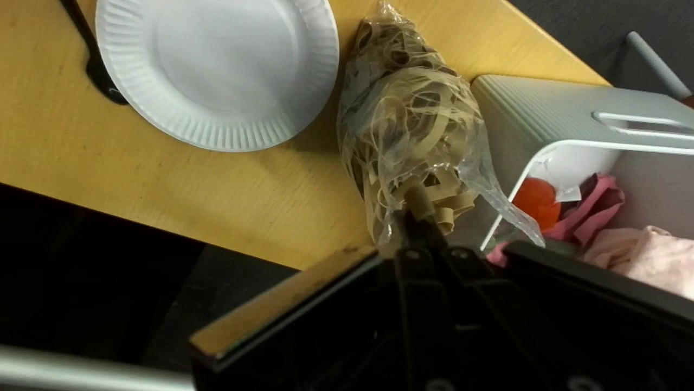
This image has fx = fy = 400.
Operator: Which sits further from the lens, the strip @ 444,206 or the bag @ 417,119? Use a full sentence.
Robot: Ranking the bag @ 417,119 and the strip @ 444,206 by depth, the farther comes out as the strip.
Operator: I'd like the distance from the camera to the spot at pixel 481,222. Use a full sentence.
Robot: The spot at pixel 481,222 has a depth from the camera of 396mm.
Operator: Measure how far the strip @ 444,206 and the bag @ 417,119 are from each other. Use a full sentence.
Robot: Taking depth into account, the strip @ 444,206 and the bag @ 417,119 are 94mm apart.
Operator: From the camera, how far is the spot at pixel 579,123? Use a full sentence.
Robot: The estimated depth of the spot at pixel 579,123 from the camera is 371mm.
